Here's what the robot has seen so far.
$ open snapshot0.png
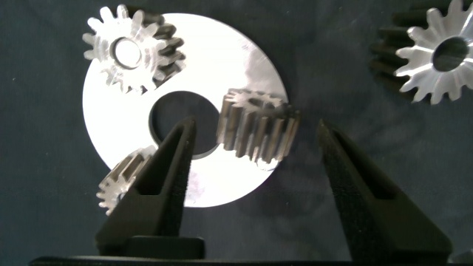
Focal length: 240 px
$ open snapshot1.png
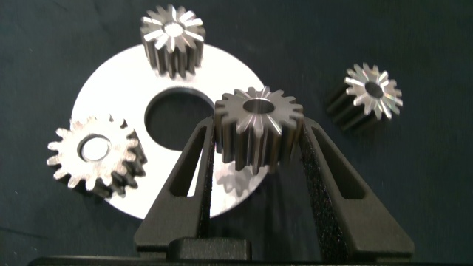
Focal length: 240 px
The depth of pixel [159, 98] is seventeen centimetres.
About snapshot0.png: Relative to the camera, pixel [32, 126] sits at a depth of seventeen centimetres.
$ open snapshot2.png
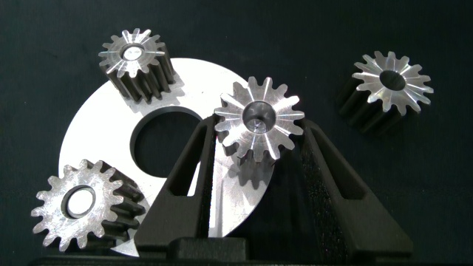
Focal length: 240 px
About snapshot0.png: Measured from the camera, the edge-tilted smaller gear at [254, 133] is twelve centimetres away.
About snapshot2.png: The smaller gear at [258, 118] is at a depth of twelve centimetres.
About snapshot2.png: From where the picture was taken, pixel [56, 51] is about nineteen centimetres away.
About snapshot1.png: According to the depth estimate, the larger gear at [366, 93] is eighteen centimetres from the camera.
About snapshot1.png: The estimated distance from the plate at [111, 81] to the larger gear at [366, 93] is eighteen centimetres.
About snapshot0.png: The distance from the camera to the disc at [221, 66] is fourteen centimetres.
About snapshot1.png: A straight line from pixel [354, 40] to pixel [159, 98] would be twenty centimetres long.
